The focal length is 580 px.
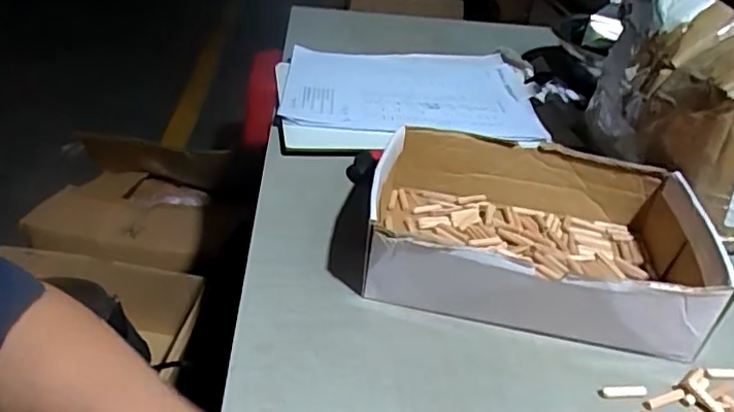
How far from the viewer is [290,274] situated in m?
0.435

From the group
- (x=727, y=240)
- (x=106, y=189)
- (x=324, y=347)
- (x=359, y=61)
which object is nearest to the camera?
(x=324, y=347)

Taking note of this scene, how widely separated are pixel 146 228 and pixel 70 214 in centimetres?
21.6

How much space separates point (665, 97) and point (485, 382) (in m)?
0.270

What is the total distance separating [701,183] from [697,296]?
150mm

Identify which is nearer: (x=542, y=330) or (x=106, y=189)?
(x=542, y=330)

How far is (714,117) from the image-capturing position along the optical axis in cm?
44.0

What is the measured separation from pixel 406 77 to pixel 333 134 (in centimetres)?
17.4

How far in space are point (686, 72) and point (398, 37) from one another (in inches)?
24.01

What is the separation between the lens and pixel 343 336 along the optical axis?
39.0 centimetres

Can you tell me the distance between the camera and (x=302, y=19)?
1.038 metres

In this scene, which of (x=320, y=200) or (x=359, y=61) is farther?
(x=359, y=61)

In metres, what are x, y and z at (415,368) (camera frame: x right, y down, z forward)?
(0.031, 0.103, 0.372)

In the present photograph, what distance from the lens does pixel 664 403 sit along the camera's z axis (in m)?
0.367

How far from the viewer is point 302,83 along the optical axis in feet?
2.290

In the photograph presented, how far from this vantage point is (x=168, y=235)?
106.0cm

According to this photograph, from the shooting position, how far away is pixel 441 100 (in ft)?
2.186

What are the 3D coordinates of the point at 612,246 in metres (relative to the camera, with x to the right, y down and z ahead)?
(0.198, 0.033, 0.481)

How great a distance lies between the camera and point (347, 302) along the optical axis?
41.4 cm

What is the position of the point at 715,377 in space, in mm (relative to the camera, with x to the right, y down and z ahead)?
(223, 110, 385)

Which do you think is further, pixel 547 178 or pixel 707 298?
pixel 547 178

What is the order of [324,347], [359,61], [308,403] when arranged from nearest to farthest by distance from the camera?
1. [308,403]
2. [324,347]
3. [359,61]

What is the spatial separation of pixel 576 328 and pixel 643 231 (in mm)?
142
